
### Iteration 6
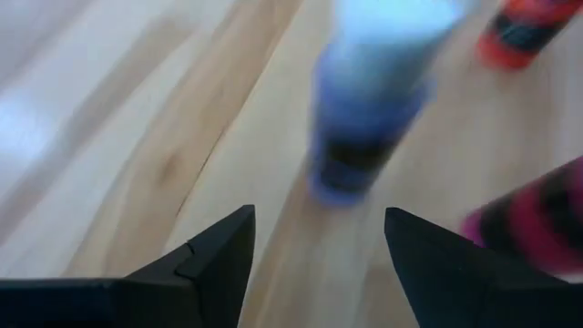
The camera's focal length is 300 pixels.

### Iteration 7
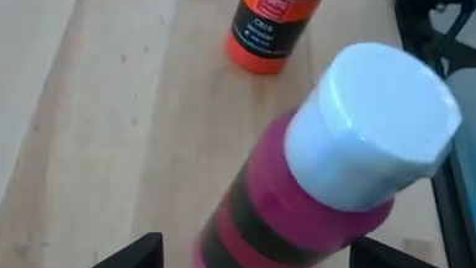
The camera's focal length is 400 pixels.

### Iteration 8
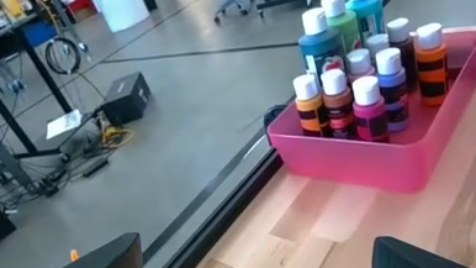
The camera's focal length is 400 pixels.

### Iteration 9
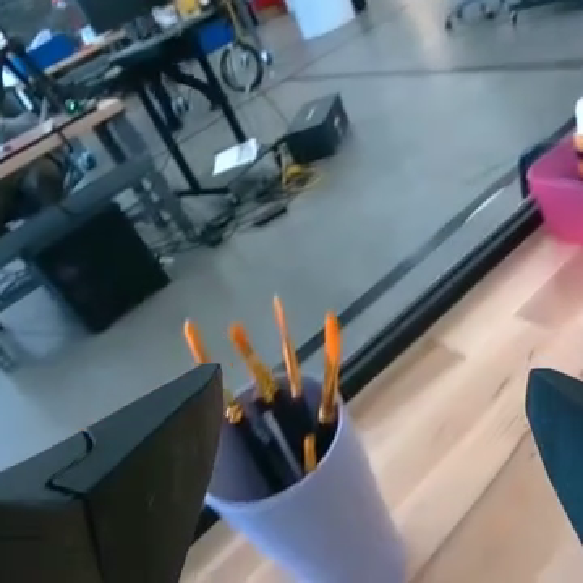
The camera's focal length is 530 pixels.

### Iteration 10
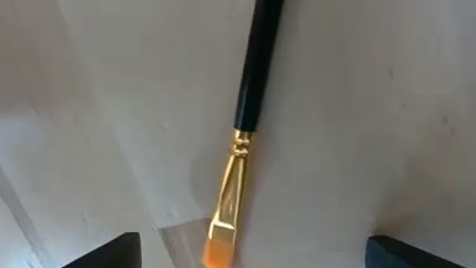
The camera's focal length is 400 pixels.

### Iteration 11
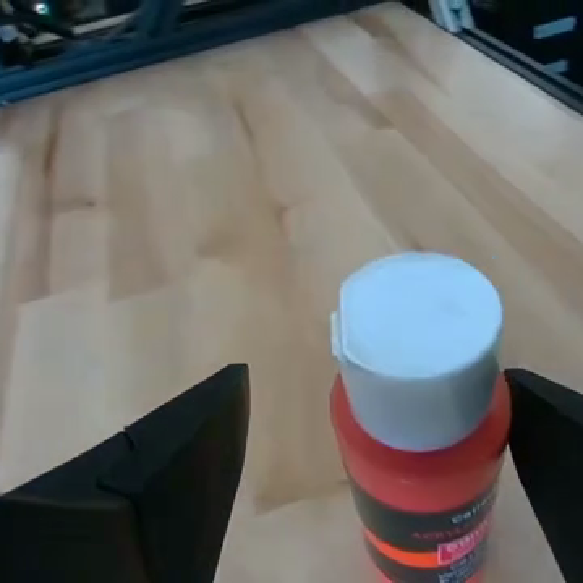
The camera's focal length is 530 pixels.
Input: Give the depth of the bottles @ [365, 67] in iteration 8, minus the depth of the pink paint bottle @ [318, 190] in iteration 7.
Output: 0.415 m
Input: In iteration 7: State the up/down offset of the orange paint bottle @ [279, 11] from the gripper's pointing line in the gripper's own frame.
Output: Up 0.065 m
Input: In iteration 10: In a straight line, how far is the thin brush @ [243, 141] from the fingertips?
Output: 0.031 m
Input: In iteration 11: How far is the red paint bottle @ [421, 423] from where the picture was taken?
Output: 0.082 m
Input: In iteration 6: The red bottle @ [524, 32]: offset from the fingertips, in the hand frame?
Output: Right 0.113 m, then up 0.070 m, then forward 0.076 m
